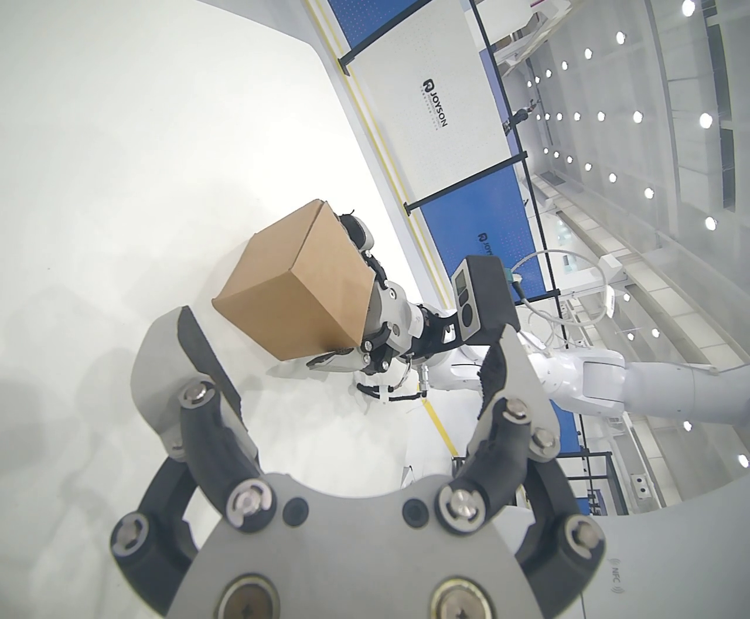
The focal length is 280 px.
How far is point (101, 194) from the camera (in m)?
0.155
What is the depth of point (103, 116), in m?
0.161
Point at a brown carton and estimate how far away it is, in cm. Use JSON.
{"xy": [297, 289], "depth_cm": 17.0}
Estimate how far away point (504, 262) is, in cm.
294.6
